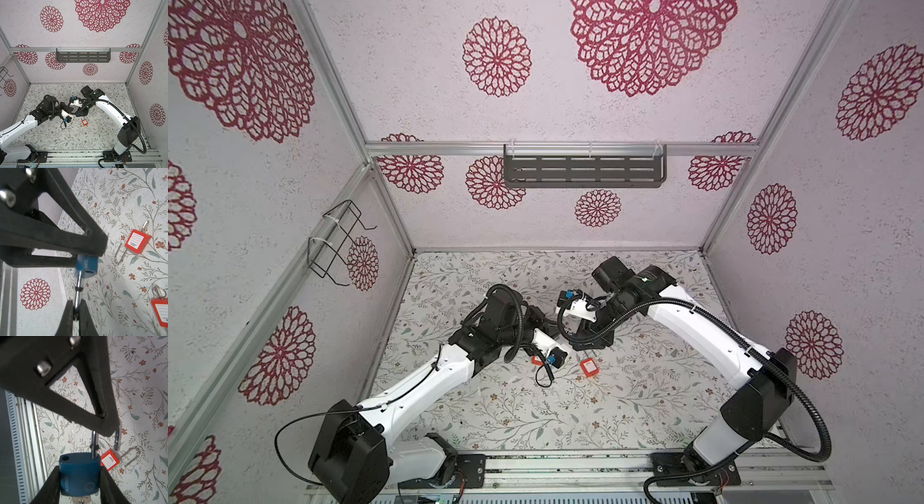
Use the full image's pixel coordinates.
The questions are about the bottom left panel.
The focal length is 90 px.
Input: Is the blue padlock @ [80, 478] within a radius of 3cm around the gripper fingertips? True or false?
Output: True.
